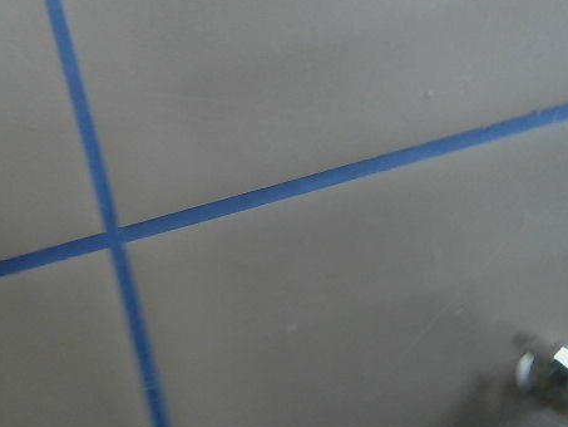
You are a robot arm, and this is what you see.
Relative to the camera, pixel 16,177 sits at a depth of 351 mm.
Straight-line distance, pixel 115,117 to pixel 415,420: 258 mm.
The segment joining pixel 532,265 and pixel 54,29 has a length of 326 mm.
